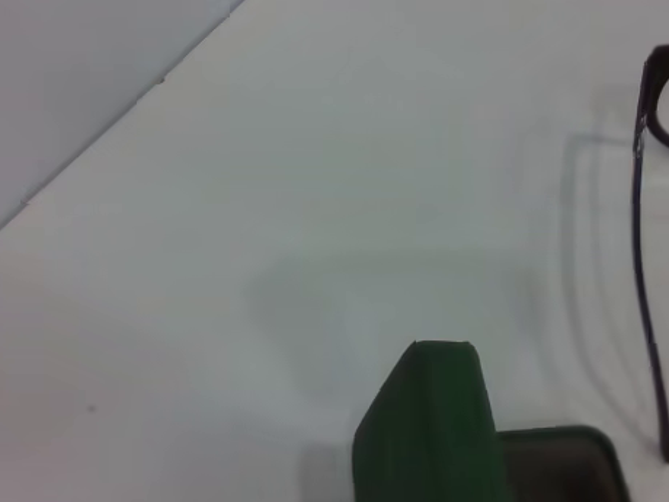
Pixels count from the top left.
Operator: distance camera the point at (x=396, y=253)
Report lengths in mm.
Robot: 324 millimetres
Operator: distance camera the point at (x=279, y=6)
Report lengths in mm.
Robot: 401 millimetres
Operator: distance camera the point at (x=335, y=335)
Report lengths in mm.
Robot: 303 millimetres
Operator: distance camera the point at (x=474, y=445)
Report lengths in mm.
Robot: 194 millimetres
